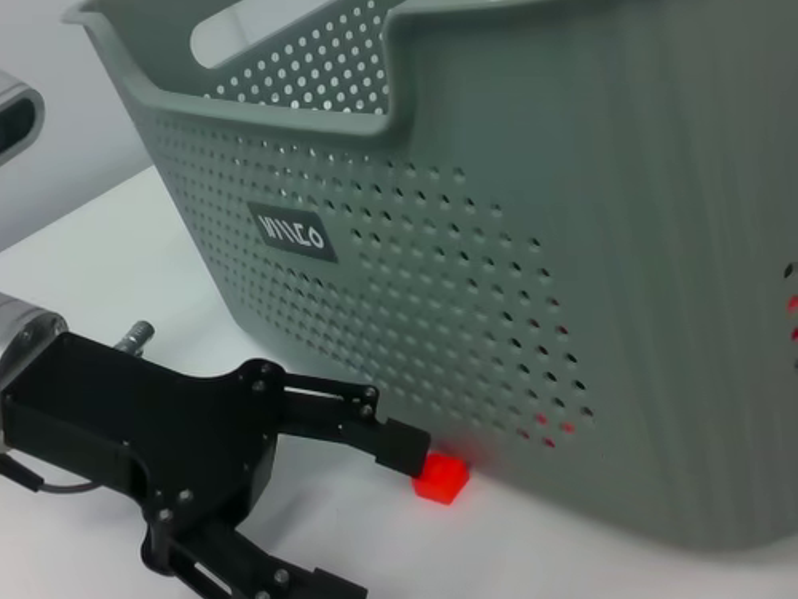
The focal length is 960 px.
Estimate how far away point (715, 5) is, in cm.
21.0
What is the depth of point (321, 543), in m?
0.376
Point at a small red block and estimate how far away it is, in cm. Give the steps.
Location: (444, 476)
Opposite edges: (427, 499), (454, 459)
Size in the image = √((454 − 427)² + (499 − 459)²) = 48 px
Real size ≈ 1.9 cm
Distance from the camera = focal length × real size / size in the image = 960 × 1.9 / 48 = 38.0 cm
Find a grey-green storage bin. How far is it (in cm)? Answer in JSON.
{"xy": [554, 230], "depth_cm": 26.1}
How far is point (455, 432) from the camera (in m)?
0.367
